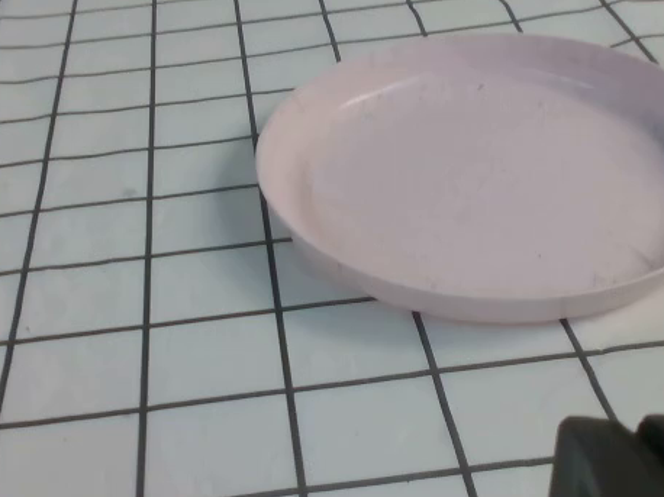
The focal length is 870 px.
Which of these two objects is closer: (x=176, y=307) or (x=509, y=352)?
(x=509, y=352)

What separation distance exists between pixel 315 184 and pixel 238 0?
0.204 meters

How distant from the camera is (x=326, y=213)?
34.8 cm

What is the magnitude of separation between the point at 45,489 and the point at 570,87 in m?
0.284

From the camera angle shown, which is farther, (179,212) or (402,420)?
(179,212)

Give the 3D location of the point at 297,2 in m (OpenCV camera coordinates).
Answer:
(-0.020, -0.141, 0.514)

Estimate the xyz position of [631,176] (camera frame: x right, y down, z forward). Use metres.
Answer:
(0.118, -0.028, 0.356)

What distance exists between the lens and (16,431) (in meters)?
0.275

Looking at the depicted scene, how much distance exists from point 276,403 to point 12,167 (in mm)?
195

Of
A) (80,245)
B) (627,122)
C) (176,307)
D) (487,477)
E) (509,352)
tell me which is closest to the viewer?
(487,477)

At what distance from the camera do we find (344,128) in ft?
1.297

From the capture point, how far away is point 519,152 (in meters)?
0.374

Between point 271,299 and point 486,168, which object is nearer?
point 271,299

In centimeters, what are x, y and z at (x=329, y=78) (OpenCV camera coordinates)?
(-0.1, -7.6, 40.0)

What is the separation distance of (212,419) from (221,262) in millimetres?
78

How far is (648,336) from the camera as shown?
0.292 m

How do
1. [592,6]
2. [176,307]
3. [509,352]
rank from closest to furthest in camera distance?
1. [509,352]
2. [176,307]
3. [592,6]

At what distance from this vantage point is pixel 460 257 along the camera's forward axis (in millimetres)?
325

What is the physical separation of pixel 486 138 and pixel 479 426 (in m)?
0.157

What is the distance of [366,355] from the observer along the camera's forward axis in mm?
292

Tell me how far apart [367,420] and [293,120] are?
0.516 ft

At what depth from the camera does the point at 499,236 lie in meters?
0.333

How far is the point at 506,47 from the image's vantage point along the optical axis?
420 millimetres
